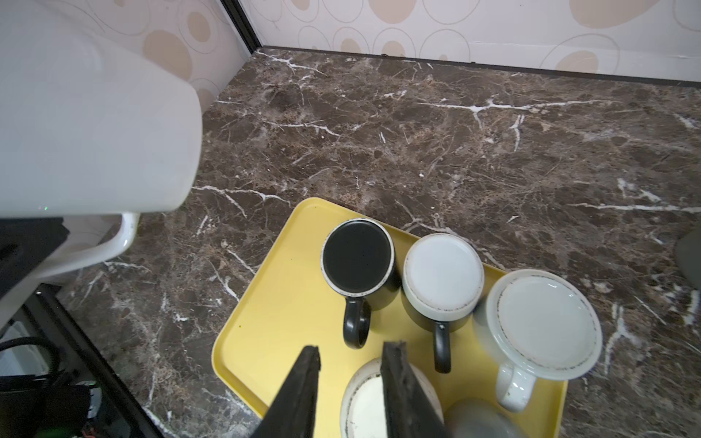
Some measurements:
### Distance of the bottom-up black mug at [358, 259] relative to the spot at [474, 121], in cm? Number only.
31.3

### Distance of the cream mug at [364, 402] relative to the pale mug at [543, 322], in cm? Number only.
16.0

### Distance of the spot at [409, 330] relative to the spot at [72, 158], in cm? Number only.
31.2

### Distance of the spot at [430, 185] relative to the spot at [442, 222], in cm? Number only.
6.0

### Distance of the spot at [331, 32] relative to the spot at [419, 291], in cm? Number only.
61.2

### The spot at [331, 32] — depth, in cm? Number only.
58.8

